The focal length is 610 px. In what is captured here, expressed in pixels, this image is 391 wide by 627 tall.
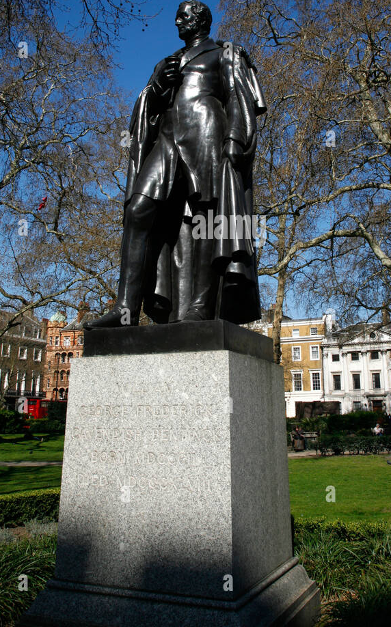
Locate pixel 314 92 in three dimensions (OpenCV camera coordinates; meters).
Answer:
(3.34, -6.20, 16.52)

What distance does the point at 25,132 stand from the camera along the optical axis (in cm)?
1162

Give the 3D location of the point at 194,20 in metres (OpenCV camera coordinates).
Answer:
(-0.01, -2.60, 5.23)

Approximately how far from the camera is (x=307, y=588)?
15.4 ft

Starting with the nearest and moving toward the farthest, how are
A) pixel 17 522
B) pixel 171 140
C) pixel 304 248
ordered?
pixel 171 140, pixel 17 522, pixel 304 248

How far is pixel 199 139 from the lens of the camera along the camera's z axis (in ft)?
16.0

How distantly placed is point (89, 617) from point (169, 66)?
4159 mm

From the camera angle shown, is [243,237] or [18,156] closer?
[243,237]

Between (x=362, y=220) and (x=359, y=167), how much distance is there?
390 centimetres

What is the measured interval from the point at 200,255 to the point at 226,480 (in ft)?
5.83

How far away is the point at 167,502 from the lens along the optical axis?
3.82 metres

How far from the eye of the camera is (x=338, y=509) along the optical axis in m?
9.86

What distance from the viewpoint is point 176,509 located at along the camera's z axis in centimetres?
378

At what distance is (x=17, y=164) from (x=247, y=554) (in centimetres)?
1281

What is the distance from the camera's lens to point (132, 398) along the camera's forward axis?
409 cm

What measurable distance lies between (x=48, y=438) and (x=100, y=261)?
19510mm

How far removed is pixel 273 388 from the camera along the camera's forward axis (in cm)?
479

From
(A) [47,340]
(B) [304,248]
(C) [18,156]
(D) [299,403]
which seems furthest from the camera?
(A) [47,340]

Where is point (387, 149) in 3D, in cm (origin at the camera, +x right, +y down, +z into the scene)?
(640, -547, 1962)

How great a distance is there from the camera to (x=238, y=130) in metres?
4.79

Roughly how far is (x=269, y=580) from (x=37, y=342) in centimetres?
7294

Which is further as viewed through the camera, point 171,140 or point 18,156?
point 18,156

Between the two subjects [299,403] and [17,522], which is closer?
[17,522]
